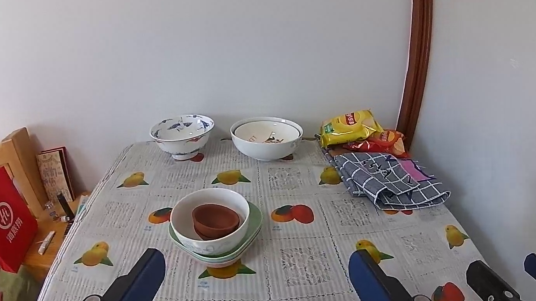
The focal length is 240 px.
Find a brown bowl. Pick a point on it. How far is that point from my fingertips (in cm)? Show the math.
Where the fingertips would meet: at (256, 248), depth ≈ 13.1 cm
Brown bowl: at (221, 224), depth ≈ 36.6 cm
Forward = object depth − fingertip depth = 36.6 − 13.1 = 23.5 cm
Right of the fingertips ≈ -5.5 cm
Down from the fingertips ≈ 2.6 cm
Straight-line distance = √(forward² + right² + down²) = √(23.5² + (-5.5)² + 2.6²) = 24.3 cm
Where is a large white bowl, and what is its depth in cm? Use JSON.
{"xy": [182, 223], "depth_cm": 35.7}
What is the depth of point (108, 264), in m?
0.343
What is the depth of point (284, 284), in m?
0.336
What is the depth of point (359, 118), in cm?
62.5
